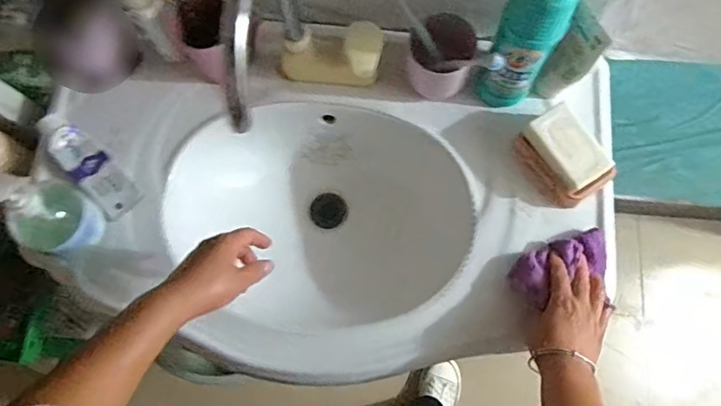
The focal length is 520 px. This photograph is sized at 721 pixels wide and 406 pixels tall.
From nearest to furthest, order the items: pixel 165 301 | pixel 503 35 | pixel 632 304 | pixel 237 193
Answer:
pixel 165 301 → pixel 503 35 → pixel 237 193 → pixel 632 304

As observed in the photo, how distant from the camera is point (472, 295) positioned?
0.644 m

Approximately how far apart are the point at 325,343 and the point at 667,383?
3.513 feet

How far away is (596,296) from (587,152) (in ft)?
0.585

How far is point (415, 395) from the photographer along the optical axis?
4.066 feet

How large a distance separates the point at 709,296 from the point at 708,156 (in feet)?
1.648

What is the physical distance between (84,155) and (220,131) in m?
0.180

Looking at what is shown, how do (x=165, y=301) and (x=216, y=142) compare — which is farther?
(x=216, y=142)

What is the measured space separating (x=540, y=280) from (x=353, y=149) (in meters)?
0.352

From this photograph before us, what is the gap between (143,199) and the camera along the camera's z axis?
0.698 m

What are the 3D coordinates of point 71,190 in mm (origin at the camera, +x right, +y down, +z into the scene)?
(-373, -16, 669)

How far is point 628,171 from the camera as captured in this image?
1.081 m

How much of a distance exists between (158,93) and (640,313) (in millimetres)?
1264

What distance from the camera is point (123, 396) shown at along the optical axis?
438mm

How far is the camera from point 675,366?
1.308 metres

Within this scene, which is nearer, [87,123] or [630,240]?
[87,123]

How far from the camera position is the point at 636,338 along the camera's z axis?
134.3 centimetres

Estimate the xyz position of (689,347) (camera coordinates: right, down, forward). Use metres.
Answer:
(0.837, 0.367, 1.320)

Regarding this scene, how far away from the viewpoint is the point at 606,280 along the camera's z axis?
2.121ft

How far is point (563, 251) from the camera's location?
63.7cm

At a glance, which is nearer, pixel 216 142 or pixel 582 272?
pixel 582 272

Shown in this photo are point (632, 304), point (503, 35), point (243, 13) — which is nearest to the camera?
point (243, 13)

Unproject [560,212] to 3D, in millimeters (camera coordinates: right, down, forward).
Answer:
(252, 12, 652)
